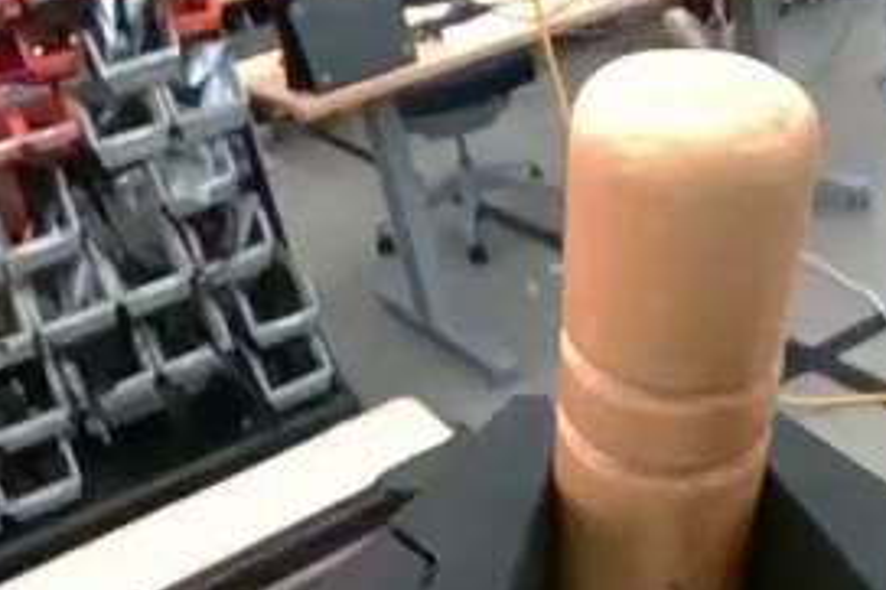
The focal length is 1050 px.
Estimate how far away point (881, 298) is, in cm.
246.3
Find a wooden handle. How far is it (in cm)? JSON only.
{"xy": [695, 132], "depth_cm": 6.9}
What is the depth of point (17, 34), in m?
1.919
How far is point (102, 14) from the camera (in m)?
1.924
